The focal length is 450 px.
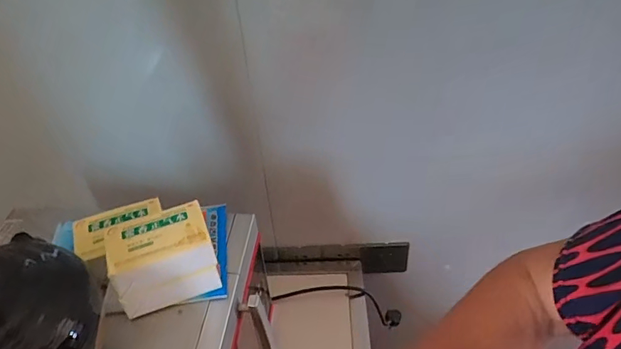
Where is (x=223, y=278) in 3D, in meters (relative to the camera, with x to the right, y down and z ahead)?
(-0.098, 0.118, 0.516)

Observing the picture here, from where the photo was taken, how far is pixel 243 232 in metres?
0.620

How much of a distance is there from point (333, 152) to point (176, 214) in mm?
288

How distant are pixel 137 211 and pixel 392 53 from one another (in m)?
0.357

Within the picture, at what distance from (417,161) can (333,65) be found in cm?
26.8

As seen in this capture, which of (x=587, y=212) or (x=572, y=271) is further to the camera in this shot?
(x=587, y=212)

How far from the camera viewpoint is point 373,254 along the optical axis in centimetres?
90.2

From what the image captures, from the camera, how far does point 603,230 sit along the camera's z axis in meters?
0.303

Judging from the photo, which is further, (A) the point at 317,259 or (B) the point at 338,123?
(A) the point at 317,259

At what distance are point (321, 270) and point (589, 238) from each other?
2.020 ft

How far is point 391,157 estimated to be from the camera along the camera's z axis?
0.718 metres

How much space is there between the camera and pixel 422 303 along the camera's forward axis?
3.160ft

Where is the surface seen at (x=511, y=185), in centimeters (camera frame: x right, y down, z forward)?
(33.6, 1.8, 76.4)

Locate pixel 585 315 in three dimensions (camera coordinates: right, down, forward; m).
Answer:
(0.180, 0.092, 0.300)

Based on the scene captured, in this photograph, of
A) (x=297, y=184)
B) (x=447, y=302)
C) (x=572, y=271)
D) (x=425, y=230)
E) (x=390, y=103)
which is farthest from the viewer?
(x=447, y=302)

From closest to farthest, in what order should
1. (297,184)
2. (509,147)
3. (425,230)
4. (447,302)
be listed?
(509,147) → (297,184) → (425,230) → (447,302)

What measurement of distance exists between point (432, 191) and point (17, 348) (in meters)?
0.623

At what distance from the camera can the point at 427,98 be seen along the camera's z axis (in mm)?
602

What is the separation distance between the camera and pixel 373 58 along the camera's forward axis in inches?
20.11

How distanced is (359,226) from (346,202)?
2.86 inches

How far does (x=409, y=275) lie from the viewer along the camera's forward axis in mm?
930

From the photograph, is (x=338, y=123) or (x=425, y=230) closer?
(x=338, y=123)

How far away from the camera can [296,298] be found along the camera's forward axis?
816 mm
